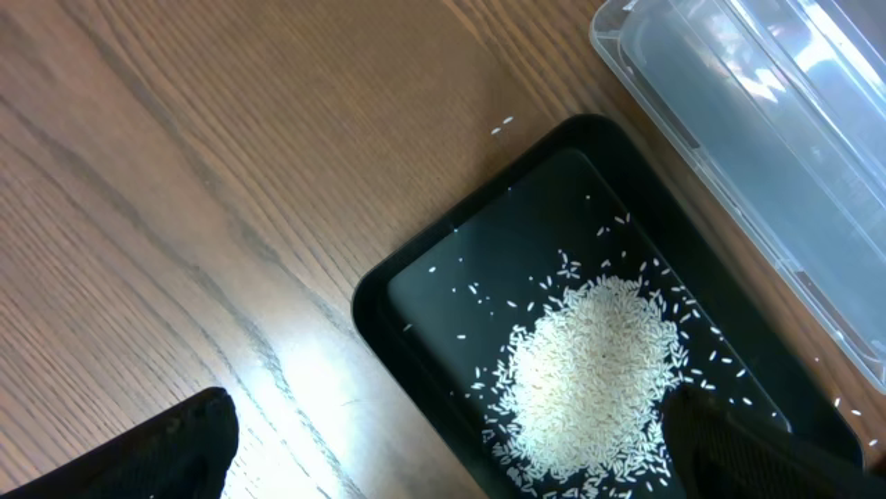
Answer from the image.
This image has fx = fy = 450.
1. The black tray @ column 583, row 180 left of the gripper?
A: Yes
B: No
B
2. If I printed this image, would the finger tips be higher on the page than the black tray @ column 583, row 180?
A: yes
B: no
B
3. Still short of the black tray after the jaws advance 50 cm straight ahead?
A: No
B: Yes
A
